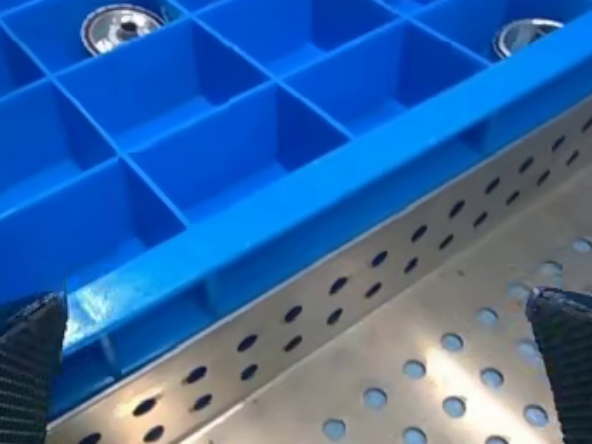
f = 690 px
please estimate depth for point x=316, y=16 About 29.7 centimeters.
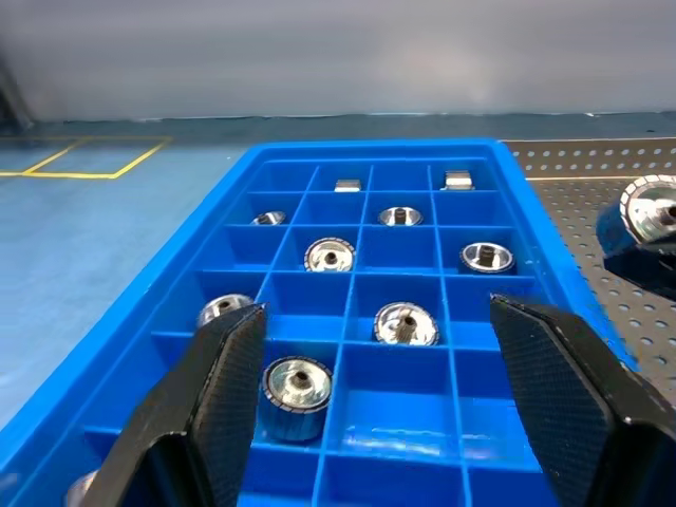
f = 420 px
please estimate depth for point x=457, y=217 About 32.1 centimeters.
